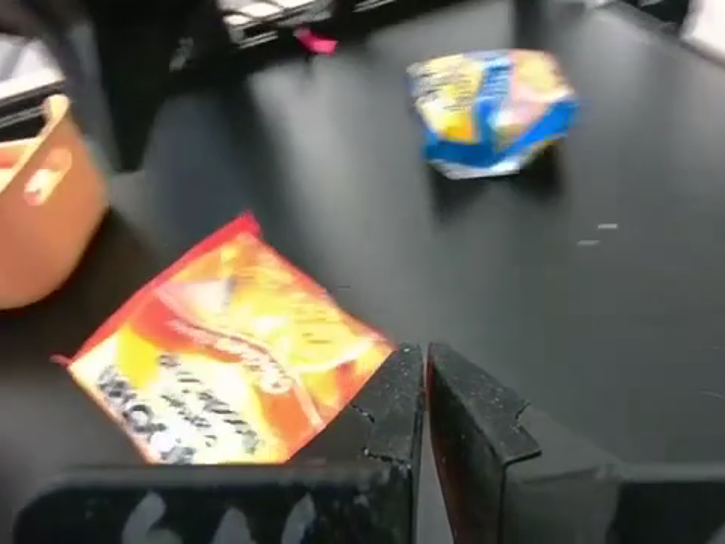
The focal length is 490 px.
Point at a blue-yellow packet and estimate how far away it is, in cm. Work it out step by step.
Pixel: (497, 106)
Edge pixels: (424, 124), (574, 97)
Size in pixels = √((574 − 424)² + (124 − 97)²) = 152 px
Actual size ≈ 9.3 cm
Distance from the camera = focal length × actual size / size in pixels = 490 × 9.3 / 152 = 30.0 cm
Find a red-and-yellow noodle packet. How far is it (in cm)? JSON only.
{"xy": [225, 364], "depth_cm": 21.7}
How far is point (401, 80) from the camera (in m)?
0.42
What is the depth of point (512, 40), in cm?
44.0
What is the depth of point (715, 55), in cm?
37.3
